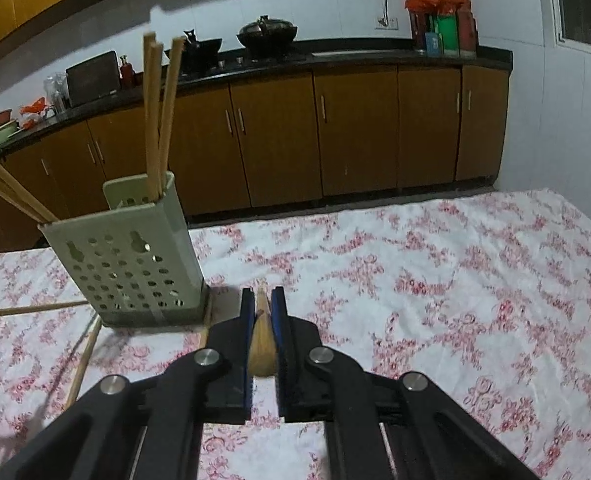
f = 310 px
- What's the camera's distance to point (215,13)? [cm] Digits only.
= 142.1
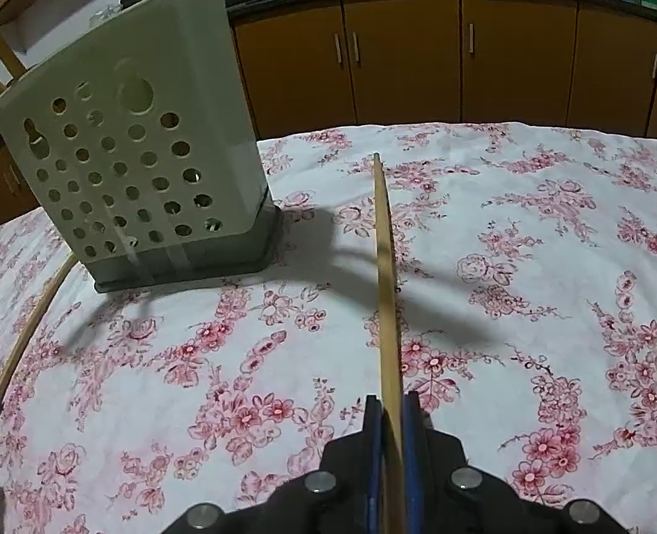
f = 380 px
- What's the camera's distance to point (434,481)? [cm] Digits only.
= 7.2
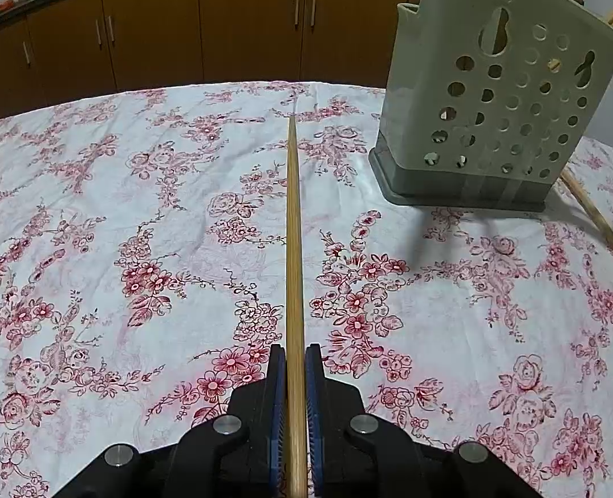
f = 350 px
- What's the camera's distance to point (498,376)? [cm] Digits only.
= 13.0
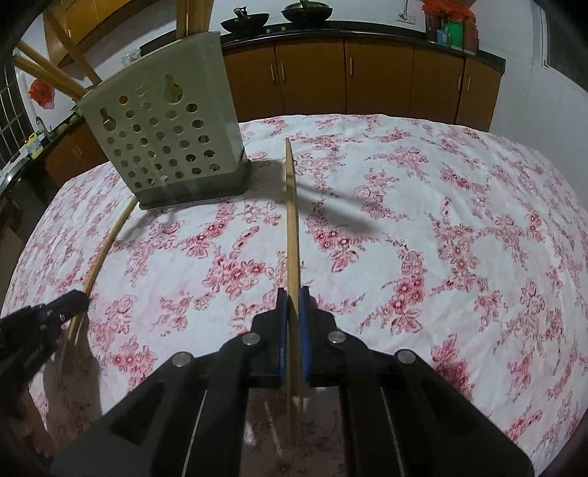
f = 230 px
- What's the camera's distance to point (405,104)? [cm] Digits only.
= 110.7
